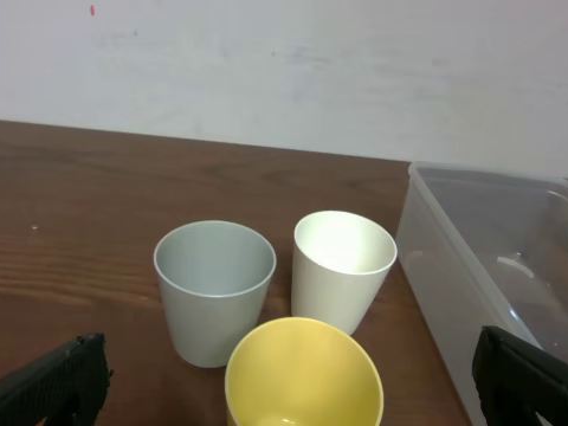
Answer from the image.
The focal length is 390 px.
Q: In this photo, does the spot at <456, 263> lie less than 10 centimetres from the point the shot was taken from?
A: No
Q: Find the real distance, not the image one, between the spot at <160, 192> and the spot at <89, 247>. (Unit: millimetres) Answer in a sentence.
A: In the real scene, the spot at <160, 192> and the spot at <89, 247> are separated by 118 millimetres, point to point.
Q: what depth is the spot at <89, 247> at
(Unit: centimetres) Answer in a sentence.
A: The spot at <89, 247> is at a depth of 36.2 centimetres.
